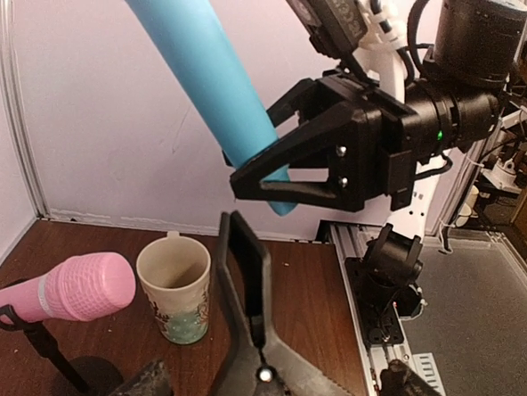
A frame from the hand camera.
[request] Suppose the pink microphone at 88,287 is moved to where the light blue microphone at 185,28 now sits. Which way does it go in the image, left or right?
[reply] Right
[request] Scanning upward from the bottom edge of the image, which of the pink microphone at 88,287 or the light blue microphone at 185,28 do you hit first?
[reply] The pink microphone
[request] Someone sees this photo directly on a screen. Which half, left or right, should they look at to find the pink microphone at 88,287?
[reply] Left
